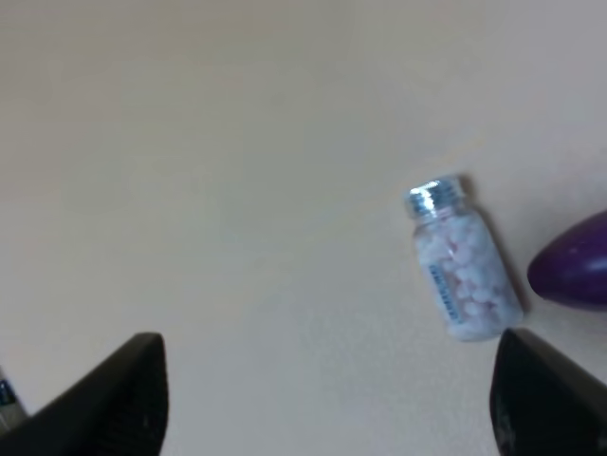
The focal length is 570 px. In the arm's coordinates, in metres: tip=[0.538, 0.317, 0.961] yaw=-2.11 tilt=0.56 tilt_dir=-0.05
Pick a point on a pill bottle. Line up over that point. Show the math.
Pill bottle: pixel (457, 259)
Going straight down, the gripper lands at: (418, 313)
Gap right in the image ≈ 0.023 m
Gap up in the image ≈ 0.028 m
Image right, in the arm's axes = (cos(yaw), sin(yaw)) = (cos(-2.11), sin(-2.11)) = (-0.513, -0.858)
Image up, in the arm's axes = (-sin(yaw), cos(yaw)) = (0.858, -0.513)
Move = gap right · image right + gap up · image up = 0.023 · (-0.513, -0.858) + 0.028 · (0.858, -0.513) = (0.012, -0.034) m
Goal = tip + move = (0.538, 0.317) + (0.012, -0.034) = (0.550, 0.283) m
Length of the move = √(0.012² + (-0.034)²) = 0.036 m
Lined up already (within 0.02 m)? 0.036 ≥ 0.02, so no
